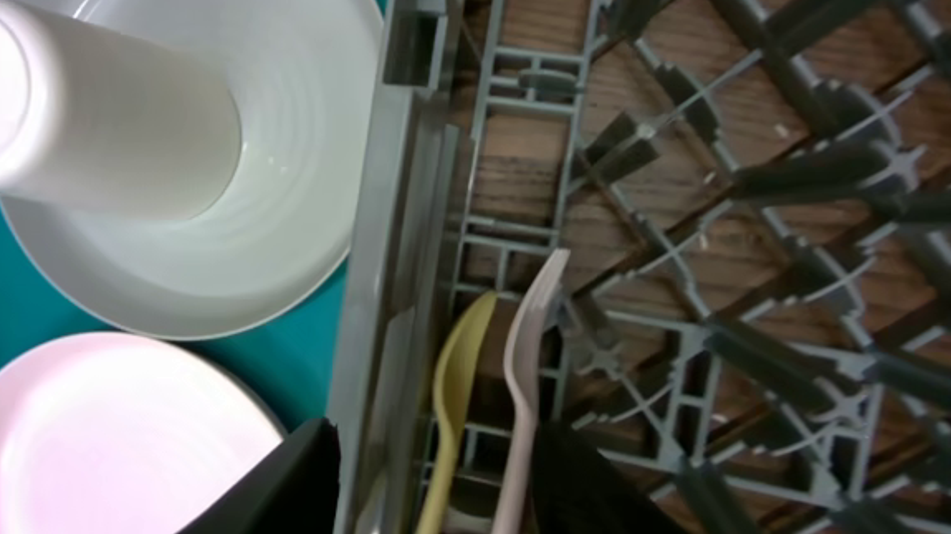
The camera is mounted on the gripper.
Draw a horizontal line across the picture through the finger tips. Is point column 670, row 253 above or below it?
above
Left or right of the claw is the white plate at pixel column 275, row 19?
left
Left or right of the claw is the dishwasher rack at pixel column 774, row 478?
right
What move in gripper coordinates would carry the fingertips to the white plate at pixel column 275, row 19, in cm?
6.8 cm left, then 6.7 cm up, then 17.4 cm forward
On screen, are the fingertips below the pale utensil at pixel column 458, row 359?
yes
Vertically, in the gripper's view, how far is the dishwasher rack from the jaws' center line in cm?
8.3 cm down
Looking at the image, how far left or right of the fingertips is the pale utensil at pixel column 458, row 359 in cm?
0.9 cm right
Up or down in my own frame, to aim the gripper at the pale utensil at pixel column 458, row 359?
down
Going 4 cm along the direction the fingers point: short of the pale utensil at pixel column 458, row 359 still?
yes
